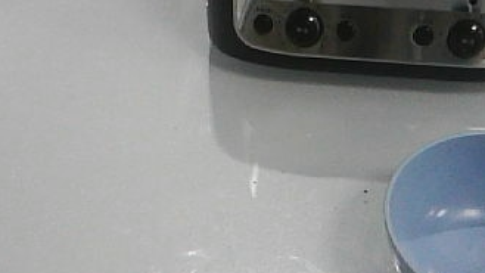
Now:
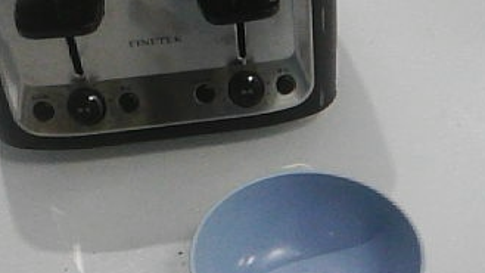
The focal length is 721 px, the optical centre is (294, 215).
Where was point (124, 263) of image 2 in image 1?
[310, 188]
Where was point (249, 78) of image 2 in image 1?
[473, 28]
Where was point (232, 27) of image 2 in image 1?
out of view
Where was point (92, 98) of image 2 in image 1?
[312, 19]
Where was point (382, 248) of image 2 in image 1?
out of view
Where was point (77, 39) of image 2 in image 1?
out of view
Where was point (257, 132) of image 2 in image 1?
[463, 86]
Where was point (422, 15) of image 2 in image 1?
out of view
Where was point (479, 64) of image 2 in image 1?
out of view
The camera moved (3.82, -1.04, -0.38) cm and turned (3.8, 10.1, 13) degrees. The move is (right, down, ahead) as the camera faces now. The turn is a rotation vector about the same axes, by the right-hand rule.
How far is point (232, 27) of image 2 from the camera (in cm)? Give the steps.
In image 1: out of view, so can't triangulate
Estimated depth ≈ 50.1 cm
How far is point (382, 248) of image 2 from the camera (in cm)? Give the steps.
In image 1: out of view, so can't triangulate
Estimated depth ≈ 44.6 cm
